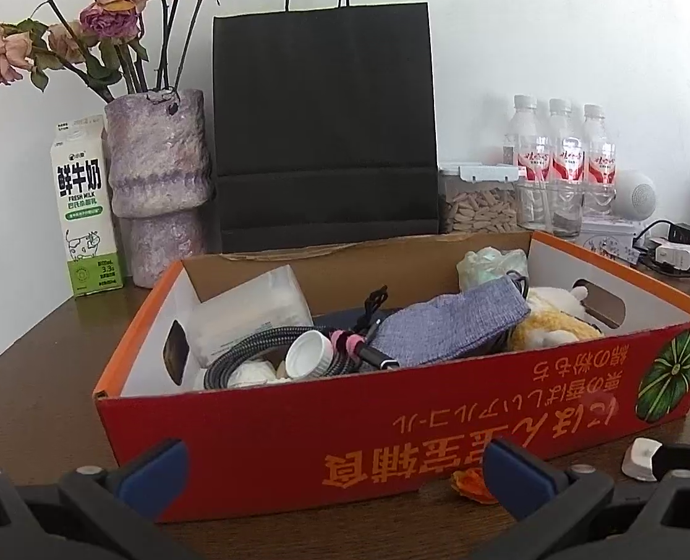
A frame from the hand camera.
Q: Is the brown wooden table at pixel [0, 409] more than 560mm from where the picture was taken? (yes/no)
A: No
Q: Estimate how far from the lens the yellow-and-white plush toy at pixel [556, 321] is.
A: Around 254mm
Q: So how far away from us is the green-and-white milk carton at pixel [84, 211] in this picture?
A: Around 523mm
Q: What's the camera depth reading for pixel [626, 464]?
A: Around 192mm
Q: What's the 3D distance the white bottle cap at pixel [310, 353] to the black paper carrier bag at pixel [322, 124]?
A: Around 334mm
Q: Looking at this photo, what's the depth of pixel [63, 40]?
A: Around 452mm
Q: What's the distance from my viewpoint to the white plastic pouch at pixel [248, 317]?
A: Around 311mm
